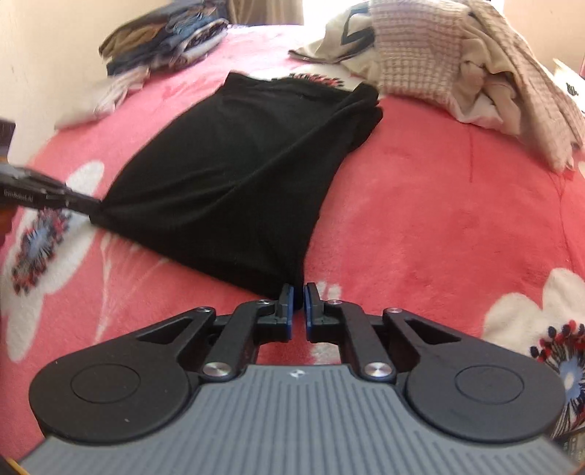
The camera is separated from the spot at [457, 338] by 66 mm.
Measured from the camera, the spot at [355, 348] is 64 mm away.
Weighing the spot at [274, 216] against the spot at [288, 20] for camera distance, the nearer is the spot at [274, 216].
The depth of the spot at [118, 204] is 218 mm.
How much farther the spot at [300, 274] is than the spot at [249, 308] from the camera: 83 mm.
